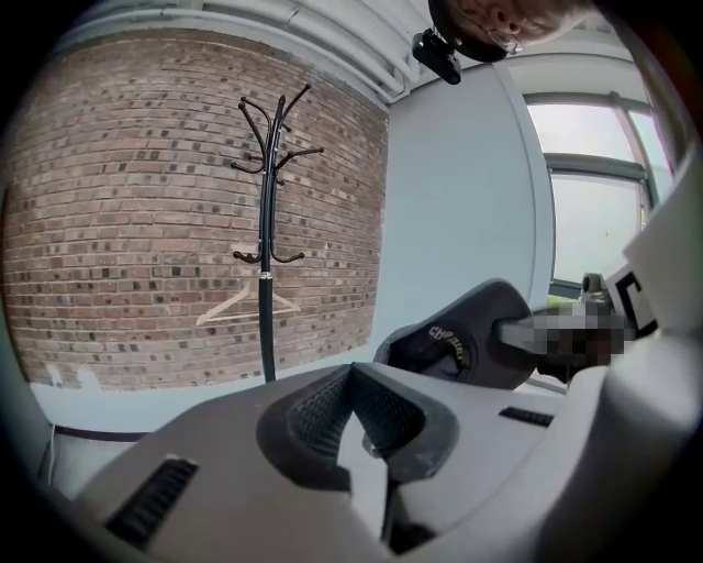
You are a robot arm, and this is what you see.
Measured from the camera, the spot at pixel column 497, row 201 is 28.6 in away.
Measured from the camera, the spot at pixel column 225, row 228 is 25.9 in away.
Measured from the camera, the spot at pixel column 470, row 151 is 31.0 in away.
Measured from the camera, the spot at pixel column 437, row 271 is 40.8 in away.
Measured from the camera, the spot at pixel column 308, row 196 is 35.6 in away.
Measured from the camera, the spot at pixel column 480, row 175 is 30.4 in away.
